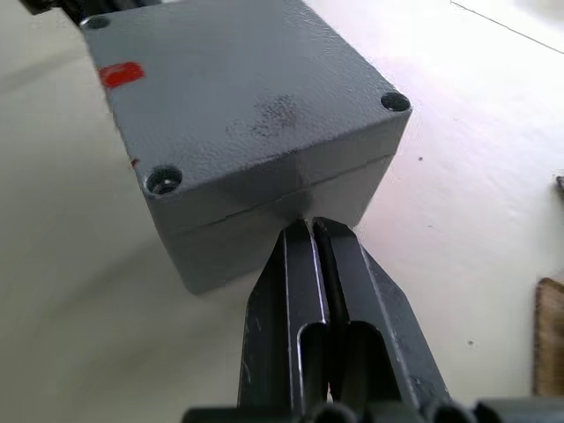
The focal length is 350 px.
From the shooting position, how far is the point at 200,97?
0.276 ft

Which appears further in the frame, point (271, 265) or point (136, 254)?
point (136, 254)

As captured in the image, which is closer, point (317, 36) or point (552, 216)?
point (317, 36)

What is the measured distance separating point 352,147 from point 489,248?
7.7 centimetres

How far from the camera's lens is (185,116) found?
8.0cm

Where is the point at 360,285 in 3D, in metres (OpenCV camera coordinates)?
(0.016, 0.015, 0.069)

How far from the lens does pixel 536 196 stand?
0.138 meters

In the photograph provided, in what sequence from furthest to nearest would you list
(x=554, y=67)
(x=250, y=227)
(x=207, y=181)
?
(x=554, y=67), (x=250, y=227), (x=207, y=181)

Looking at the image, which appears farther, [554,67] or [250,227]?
[554,67]

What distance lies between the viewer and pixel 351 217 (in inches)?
4.64

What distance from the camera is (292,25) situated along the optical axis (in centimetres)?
10.5

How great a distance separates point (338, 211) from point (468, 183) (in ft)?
0.223

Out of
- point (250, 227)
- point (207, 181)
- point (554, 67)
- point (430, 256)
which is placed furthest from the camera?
point (554, 67)

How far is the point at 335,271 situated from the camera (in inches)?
2.97

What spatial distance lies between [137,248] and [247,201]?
0.055m

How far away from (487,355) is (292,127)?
90 mm

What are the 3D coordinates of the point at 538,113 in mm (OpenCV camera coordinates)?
(128, -47, 168)

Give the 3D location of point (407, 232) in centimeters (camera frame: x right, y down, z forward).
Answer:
(4.6, 0.9, 12.6)

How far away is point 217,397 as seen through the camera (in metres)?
0.092

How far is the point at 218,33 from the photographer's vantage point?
3.97 inches

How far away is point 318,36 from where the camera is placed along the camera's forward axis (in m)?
0.102
